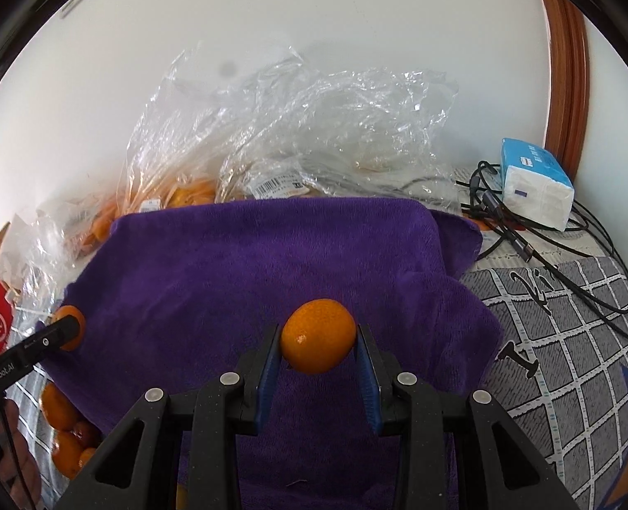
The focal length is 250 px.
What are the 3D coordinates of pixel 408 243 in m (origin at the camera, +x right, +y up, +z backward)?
(0.067, 0.009, -0.173)

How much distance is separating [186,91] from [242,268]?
20.7 centimetres

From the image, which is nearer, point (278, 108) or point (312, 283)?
point (312, 283)

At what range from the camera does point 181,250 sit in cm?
23.4

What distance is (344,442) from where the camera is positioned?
0.329 feet

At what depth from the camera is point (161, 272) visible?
216 mm

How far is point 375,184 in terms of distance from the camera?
0.24 metres

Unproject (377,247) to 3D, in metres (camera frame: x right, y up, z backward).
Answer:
(0.048, 0.006, -0.190)

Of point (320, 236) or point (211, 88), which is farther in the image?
point (211, 88)

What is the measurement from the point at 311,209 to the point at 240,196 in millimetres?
82

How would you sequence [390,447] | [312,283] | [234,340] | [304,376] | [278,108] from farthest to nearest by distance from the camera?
[278,108]
[312,283]
[234,340]
[304,376]
[390,447]

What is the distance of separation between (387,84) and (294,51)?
5.56 inches

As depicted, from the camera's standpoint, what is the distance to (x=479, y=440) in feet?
0.14

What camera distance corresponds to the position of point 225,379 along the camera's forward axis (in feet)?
0.23

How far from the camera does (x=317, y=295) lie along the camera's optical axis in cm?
17.3

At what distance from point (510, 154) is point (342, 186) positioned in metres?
0.22

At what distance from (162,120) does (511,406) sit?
430 mm

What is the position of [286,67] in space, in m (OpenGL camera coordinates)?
(-0.034, 0.228, -0.246)

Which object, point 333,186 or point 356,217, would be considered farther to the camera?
point 333,186

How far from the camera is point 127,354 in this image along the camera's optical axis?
0.15 metres

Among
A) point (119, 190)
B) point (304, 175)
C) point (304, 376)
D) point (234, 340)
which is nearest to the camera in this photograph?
point (304, 376)

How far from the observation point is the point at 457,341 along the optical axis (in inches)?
3.85

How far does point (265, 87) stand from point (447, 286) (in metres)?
0.28
